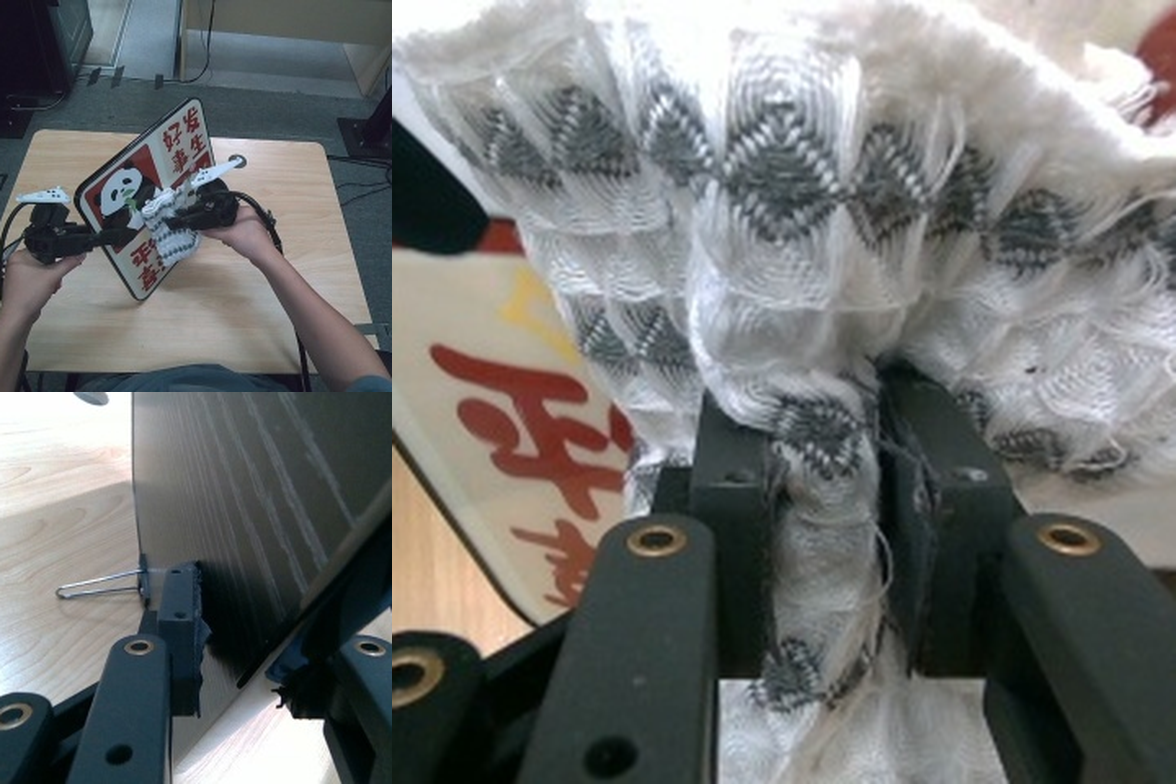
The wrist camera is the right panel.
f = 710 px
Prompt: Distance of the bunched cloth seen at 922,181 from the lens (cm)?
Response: 7.1cm

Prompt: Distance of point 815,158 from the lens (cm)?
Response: 6.6cm

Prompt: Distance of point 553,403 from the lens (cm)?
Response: 14.6cm

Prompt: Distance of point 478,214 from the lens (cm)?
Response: 11.8cm

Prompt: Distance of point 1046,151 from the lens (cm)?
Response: 7.0cm

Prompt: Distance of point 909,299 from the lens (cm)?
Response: 7.9cm

